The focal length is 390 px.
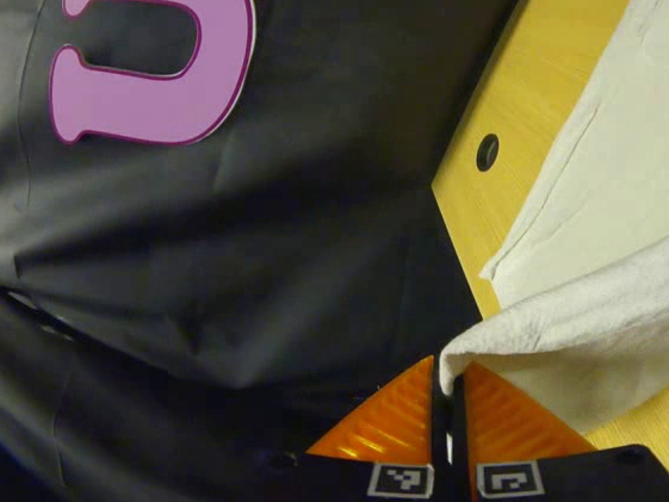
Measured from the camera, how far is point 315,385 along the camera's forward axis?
0.686 meters

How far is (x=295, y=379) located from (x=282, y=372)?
0.095 ft

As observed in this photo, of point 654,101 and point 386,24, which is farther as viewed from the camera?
point 386,24

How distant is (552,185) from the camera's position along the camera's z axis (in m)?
0.312

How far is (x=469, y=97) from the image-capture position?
535mm

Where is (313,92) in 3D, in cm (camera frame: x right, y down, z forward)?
(-4.0, -23.9, 48.1)

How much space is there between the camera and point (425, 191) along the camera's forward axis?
2.113 feet

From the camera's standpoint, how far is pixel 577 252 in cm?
27.2

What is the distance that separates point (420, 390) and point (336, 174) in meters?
0.508

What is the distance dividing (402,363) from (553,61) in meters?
0.633

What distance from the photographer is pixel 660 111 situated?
0.182 m

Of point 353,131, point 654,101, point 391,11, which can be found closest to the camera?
point 654,101

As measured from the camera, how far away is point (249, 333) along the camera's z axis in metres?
0.672

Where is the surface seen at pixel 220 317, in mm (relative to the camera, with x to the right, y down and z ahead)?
(-208, 136, 653)

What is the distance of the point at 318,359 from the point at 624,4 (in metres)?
0.752

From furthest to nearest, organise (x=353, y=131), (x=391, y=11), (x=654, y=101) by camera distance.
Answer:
(x=353, y=131), (x=391, y=11), (x=654, y=101)

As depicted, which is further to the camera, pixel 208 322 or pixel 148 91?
pixel 208 322

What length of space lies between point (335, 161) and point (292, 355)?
39.9 cm

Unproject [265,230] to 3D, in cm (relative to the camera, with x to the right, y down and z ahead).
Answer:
(-11.2, -3.4, 60.7)

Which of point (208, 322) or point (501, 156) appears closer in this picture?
point (501, 156)

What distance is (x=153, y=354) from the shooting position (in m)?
0.643

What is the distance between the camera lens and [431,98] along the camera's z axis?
0.526 m
